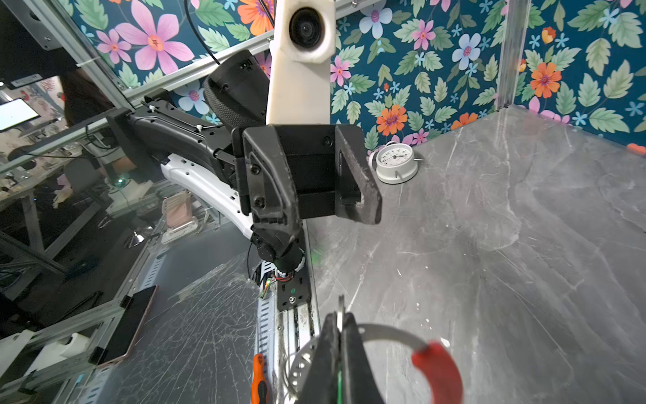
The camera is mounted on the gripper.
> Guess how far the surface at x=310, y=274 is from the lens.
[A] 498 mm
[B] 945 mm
A
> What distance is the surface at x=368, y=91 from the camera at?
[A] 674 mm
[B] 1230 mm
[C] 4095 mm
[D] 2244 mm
A
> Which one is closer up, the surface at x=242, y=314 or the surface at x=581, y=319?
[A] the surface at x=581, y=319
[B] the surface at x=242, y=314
A
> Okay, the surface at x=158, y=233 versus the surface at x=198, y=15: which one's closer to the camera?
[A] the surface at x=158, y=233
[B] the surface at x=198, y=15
B
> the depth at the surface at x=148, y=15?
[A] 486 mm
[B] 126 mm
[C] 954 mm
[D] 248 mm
A
